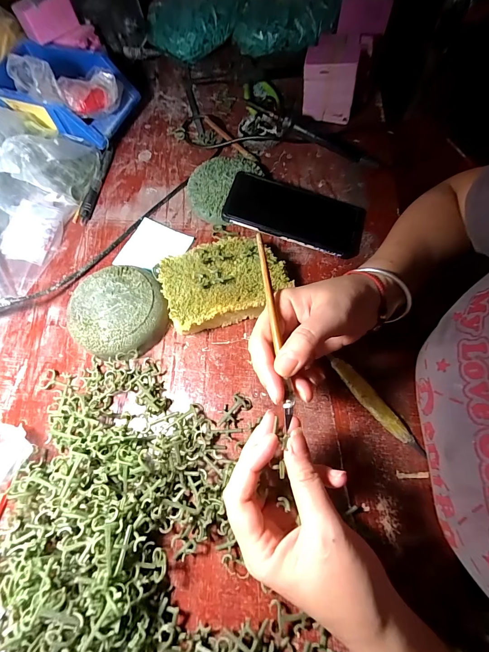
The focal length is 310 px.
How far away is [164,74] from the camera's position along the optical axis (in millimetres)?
572

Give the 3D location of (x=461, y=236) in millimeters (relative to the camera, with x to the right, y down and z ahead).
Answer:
(229, -95, 328)

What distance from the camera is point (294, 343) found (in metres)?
0.217

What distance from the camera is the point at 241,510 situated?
196mm

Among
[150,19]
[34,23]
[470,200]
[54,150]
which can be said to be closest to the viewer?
[470,200]

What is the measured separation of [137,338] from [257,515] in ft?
0.661

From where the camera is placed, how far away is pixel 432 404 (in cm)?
25.1

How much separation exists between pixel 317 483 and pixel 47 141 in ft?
1.548

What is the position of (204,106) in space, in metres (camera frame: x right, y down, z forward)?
(-0.066, -0.363, 0.514)

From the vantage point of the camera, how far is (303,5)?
20.83 inches

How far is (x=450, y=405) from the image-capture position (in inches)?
9.34

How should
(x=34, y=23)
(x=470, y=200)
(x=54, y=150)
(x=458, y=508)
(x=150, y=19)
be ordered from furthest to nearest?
1. (x=150, y=19)
2. (x=34, y=23)
3. (x=54, y=150)
4. (x=470, y=200)
5. (x=458, y=508)

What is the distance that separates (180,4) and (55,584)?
31.90 inches

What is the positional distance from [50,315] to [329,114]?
480 mm

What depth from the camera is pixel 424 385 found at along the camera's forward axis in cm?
26.7

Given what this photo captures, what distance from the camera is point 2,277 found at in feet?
1.188

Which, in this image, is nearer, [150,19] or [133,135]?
[133,135]

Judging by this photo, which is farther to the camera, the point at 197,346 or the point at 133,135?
the point at 133,135

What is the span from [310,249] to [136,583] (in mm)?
363

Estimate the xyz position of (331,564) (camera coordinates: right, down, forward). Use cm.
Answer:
(5.0, 13.8, 17.9)

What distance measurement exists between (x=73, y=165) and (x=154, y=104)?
0.205m

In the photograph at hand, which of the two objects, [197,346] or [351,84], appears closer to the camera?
[197,346]

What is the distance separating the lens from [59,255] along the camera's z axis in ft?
1.317
